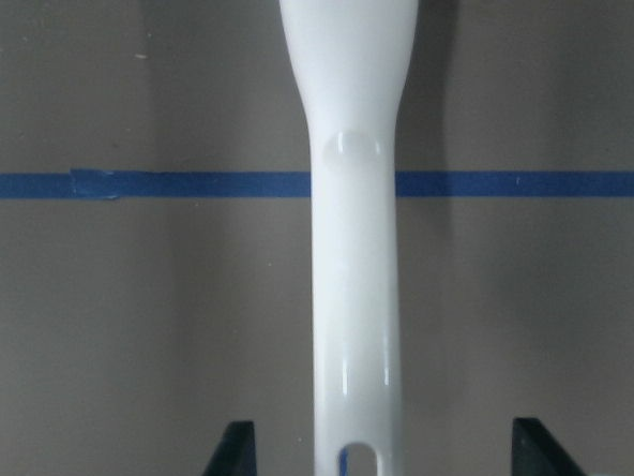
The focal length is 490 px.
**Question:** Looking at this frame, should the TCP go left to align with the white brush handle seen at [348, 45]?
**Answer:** yes

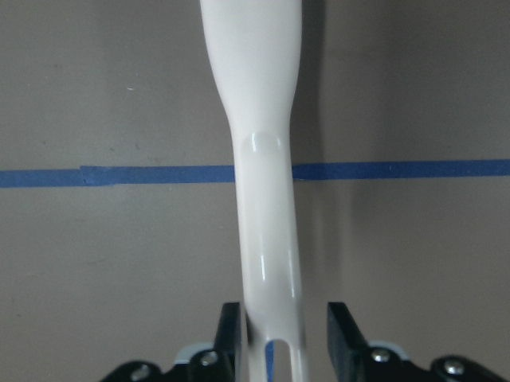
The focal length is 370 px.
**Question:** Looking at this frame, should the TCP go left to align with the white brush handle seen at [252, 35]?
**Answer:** yes

